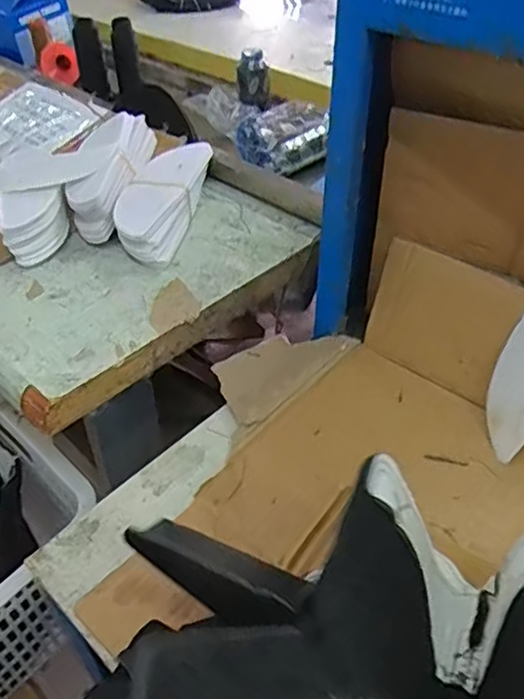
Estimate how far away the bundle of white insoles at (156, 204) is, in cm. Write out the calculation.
Opposite edges: (195, 142), (139, 262)
Physical span ~ 16.7 cm
Span in the image = sqrt((195 - 139)**2 + (262 - 142)**2) = 132 px
Focal length ~ 620 px
Distance = focal length * physical span / span in the image = 620 * 16.7 / 132 = 78.4 cm
